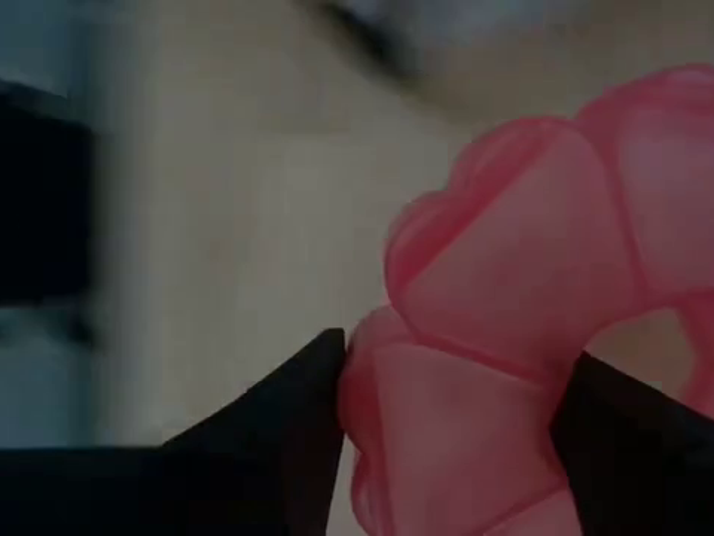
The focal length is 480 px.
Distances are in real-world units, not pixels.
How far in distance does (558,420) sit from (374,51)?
15.8 centimetres

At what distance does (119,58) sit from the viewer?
9.72 inches

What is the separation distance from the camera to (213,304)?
0.745 feet

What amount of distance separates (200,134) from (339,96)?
0.234 ft

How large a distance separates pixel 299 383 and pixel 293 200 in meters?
0.140

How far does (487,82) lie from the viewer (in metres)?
0.174

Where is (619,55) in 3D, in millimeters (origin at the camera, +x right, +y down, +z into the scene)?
(89, -72, 156)

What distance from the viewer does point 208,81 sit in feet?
0.739

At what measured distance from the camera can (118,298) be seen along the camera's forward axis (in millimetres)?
251

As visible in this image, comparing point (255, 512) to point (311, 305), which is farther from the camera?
point (311, 305)

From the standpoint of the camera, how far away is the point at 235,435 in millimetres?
62

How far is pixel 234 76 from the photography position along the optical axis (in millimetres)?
220

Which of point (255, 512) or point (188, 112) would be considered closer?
point (255, 512)

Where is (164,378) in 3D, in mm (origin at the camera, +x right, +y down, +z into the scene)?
(-92, 53, 240)

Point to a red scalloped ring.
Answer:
(595, 255)

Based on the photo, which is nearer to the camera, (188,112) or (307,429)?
(307,429)

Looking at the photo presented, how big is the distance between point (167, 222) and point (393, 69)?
12.7cm

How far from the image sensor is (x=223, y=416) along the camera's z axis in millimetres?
68
